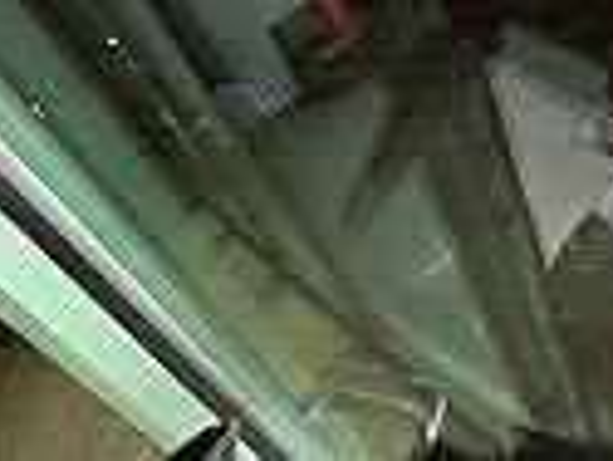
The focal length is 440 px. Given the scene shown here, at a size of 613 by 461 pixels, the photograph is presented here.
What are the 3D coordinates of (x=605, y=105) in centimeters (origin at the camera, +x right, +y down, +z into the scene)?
(11.5, -4.8, 16.9)

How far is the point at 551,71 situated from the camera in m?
0.17

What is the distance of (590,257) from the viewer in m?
0.23

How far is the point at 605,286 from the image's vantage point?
0.795ft

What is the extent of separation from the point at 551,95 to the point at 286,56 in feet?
0.49

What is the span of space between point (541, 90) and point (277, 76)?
16.1 cm

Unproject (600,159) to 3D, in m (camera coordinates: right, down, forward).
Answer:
(0.125, -0.030, 0.186)

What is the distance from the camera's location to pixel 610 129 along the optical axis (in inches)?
6.84

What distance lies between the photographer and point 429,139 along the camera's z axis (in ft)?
0.85

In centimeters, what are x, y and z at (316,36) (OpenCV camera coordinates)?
(0.5, -10.5, 23.9)

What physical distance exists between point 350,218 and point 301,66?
157mm

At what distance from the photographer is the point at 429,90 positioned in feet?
0.74

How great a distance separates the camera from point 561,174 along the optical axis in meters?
0.21

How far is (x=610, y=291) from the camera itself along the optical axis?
24.3cm

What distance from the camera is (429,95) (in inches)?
9.07
